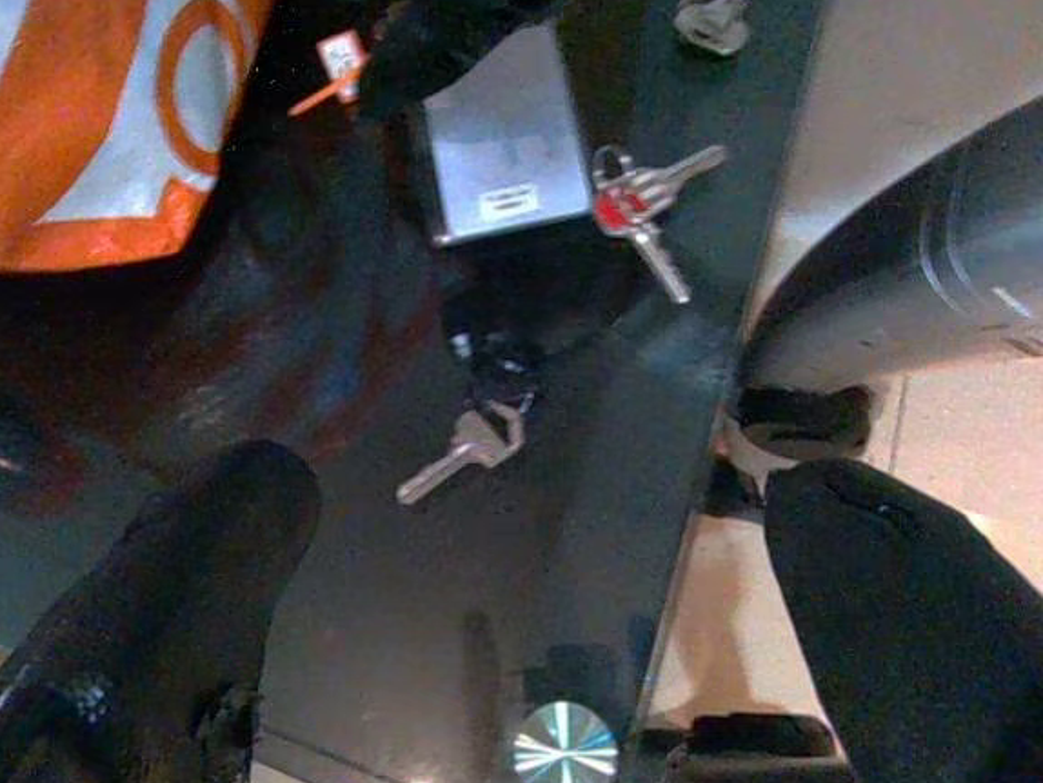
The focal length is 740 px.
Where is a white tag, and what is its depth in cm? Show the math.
Position in the image: (516, 200)
Edges: (481, 209), (539, 196)
Size in the image = sqrt((539 - 481)^2 + (209 - 196)^2) = 59 px
Real size: about 2.2 cm
Distance from the camera = focal length * real size / size in the image = 740 * 2.2 / 59 = 27.6 cm
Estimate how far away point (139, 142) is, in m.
0.25
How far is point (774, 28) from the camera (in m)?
0.29
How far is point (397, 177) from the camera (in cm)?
28.9
